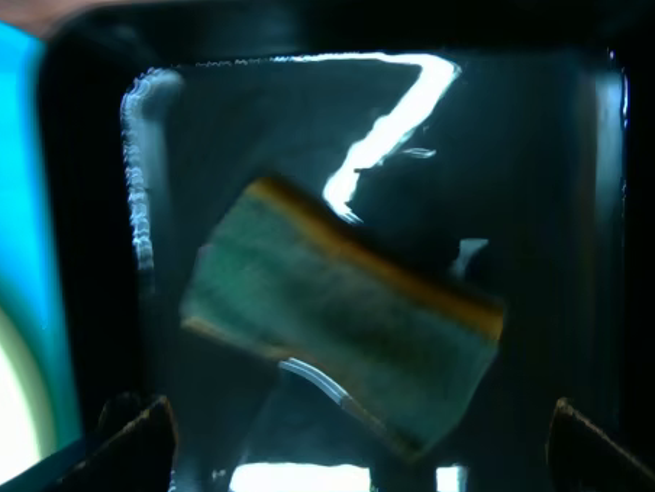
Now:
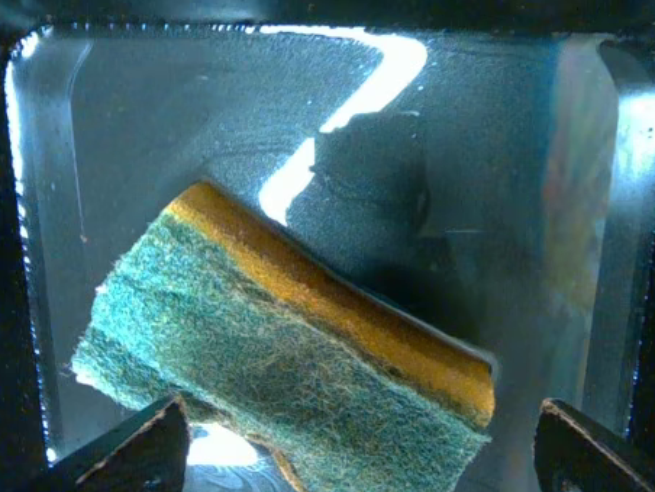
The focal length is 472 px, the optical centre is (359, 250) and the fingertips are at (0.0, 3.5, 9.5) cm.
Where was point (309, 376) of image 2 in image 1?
[357, 311]
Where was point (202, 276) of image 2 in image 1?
[275, 237]
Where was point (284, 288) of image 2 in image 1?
[335, 245]
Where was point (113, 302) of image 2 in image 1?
[211, 258]
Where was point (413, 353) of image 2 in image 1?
[436, 292]
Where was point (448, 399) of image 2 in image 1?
[464, 324]
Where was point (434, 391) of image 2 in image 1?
[453, 318]
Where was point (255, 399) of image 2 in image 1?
[319, 330]
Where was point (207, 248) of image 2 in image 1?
[278, 217]
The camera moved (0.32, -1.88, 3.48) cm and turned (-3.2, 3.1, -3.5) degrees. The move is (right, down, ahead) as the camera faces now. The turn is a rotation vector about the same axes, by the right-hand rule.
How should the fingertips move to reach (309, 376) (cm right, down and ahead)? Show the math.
Match in image 1: (357, 311)
Lens distortion: small
Without the rotation = (357, 311) rotated by (3.2, -3.1, 3.5) degrees = (329, 283)
Parallax in y = 283 − 376 = -93 px
Pixels from centre = 283 − 250 = 33 px
Depth = (focal length × move down − pixels from centre × move ahead) / parallax = (472 × (-1.88) − 33 × 3.48) / (-93) = (-887.36 − 114.84) / (-93) = -1002.2 / (-93) = 10.8 cm
Right of the camera = (x − centre x) × depth / focal length = (309 − 359) × 10.8 / 472 = -1.1 cm
Down from the camera = (y − centre y) × depth / focal length = (376 − 250) × 10.8 / 472 = 2.9 cm
From the fingertips = (right, down, depth) − fingertips = (-1.1, 2.9, 10.8) − (0.0, 3.5, 9.5) = (-1.1, -0.6, 1.3) cm
Between the fingers? maybe
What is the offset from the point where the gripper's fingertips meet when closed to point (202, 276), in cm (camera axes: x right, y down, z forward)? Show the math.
Match in image 1: (275, 237)
Lens distortion: small
Without the rotation = (275, 237) rotated by (3.2, -3.1, 3.5) degrees = (250, 204)
Parallax in y = 204 − 276 = -72 px
Pixels from centre = 204 − 250 = -46 px
Depth = (focal length × move down − pixels from centre × move ahead) / parallax = (472 × (-1.88) − (-46) × 3.48) / (-72) = (-887.36 − (-160.08)) / (-72) = -727.28 / (-72) = 10.1 cm
Right of the camera = (x − centre x) × depth / focal length = (202 − 359) × 10.1 / 472 = -3.4 cm
Down from the camera = (y − centre y) × depth / focal length = (276 − 250) × 10.1 / 472 = 0.6 cm
From the fingertips = (right, down, depth) − fingertips = (-3.4, 0.6, 10.1) − (0.0, 3.5, 9.5) = (-3.4, -2.9, 0.6) cm
Between the fingers? no
